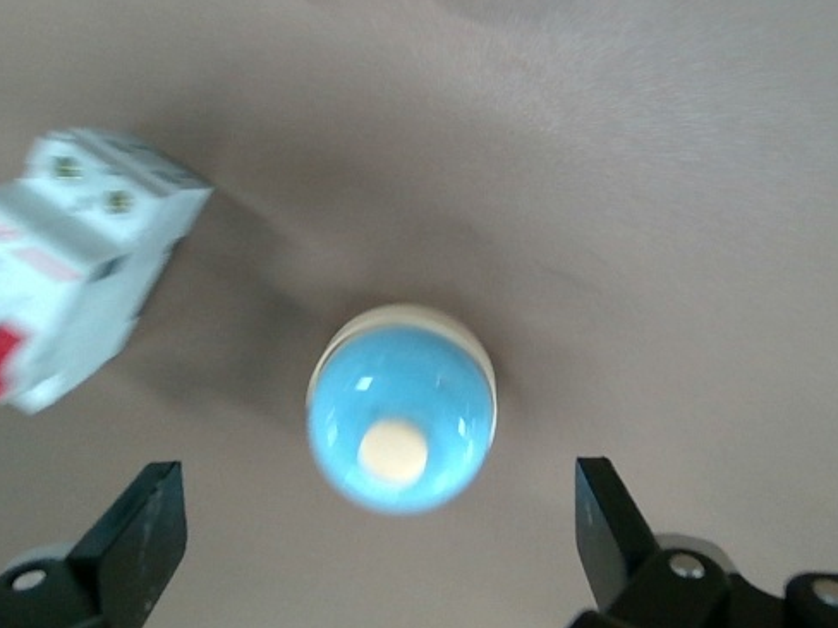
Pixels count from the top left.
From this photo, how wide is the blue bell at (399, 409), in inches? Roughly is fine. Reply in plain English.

2 inches, roughly.

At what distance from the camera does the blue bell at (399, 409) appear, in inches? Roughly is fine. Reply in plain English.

I'd estimate 8 inches.

